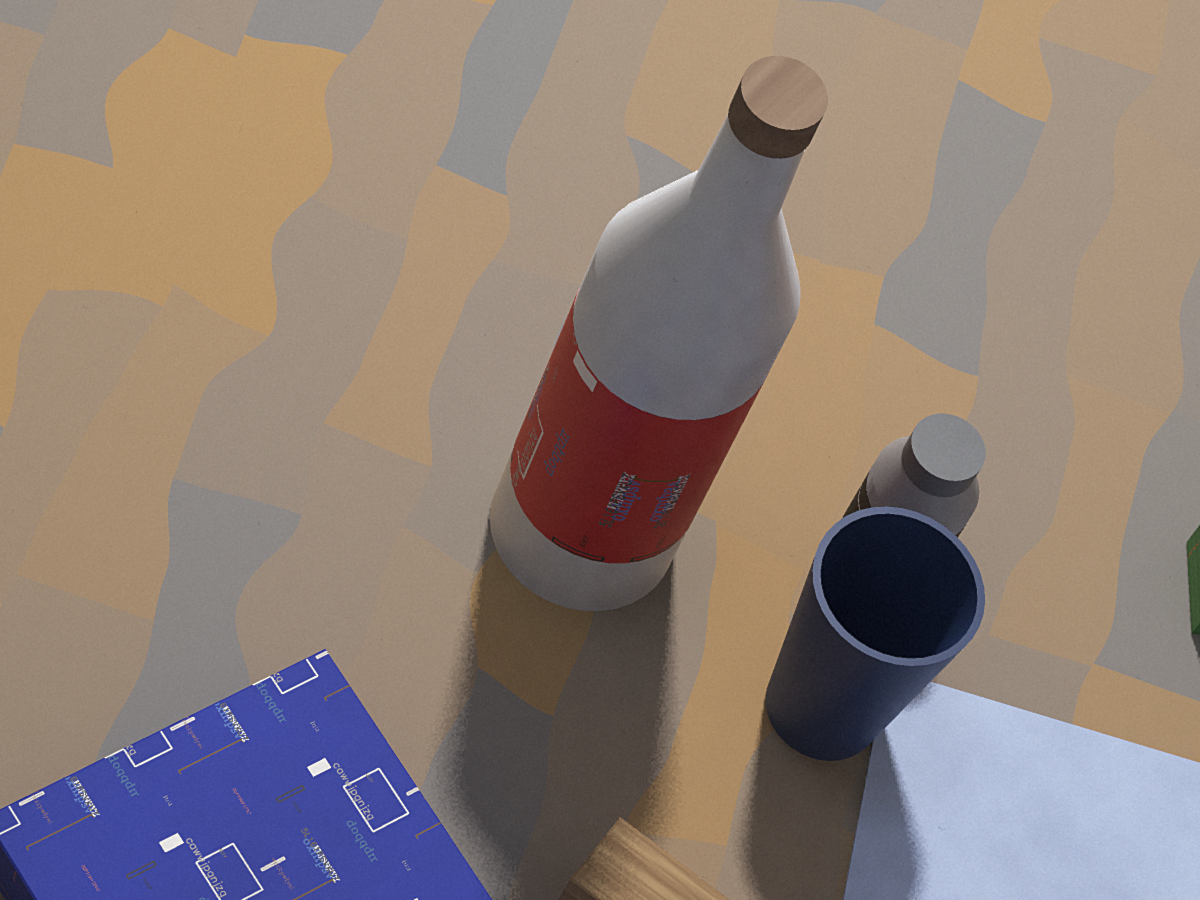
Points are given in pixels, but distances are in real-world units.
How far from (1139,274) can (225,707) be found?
476 millimetres

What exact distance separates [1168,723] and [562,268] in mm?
311

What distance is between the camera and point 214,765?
1.375 meters

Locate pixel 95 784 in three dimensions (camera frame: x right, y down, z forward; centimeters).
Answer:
(-18.3, 12.1, 136.1)

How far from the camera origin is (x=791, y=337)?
1.570 meters

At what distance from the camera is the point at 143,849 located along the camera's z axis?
4.436ft

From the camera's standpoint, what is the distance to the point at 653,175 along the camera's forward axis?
1.596m

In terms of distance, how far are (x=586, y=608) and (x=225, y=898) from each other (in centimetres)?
20.8

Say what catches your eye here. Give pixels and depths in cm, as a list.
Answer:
- cup (887,608): 145.5 cm

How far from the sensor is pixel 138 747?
1.372 m

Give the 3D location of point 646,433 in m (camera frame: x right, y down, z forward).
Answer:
(0.017, -0.006, 1.365)

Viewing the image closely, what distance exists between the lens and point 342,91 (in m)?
1.580

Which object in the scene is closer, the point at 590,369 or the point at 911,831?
the point at 590,369

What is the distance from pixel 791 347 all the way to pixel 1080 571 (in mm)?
152

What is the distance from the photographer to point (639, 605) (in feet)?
4.881

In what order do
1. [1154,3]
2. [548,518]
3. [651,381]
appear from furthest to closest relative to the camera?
[1154,3]
[548,518]
[651,381]

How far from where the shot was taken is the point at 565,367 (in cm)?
137.7

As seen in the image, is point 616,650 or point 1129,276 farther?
point 1129,276
